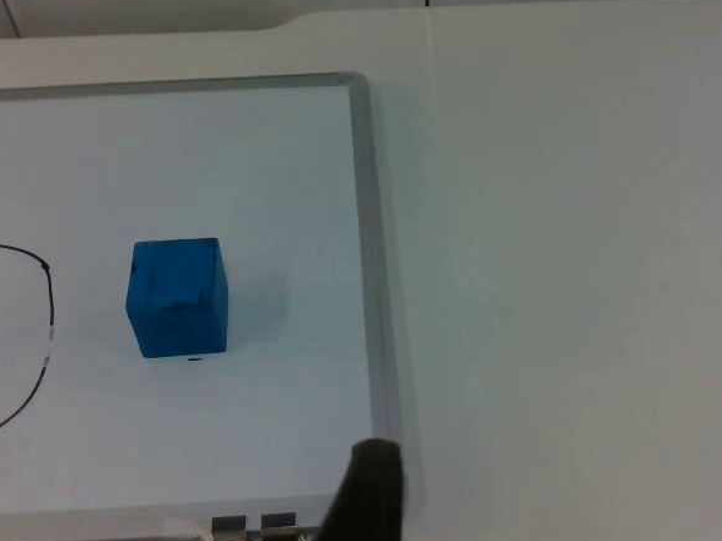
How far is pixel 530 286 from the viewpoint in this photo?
1.603 feet

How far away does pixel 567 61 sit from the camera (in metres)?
0.652

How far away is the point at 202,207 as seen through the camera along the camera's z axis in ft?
1.768

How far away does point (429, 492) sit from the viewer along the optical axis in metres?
0.397

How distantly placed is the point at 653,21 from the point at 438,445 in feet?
1.547

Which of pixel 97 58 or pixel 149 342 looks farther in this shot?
pixel 97 58

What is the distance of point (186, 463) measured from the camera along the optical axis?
0.407 meters

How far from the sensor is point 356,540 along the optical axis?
0.087 meters

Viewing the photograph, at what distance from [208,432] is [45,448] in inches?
3.45

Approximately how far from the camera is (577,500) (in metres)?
0.392

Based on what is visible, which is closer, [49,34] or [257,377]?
[257,377]

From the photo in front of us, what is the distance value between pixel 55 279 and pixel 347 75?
0.287 metres

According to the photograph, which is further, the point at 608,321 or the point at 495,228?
the point at 495,228

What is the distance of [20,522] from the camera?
0.389 m

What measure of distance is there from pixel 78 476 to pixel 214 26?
1.566 ft

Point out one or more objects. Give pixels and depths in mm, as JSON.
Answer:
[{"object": "blue cube", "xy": [177, 298], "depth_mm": 417}]

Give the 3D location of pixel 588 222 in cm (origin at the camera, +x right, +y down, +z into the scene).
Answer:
(15.5, -3.3, 52.5)

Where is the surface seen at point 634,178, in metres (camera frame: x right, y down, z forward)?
(0.196, -0.066, 0.554)
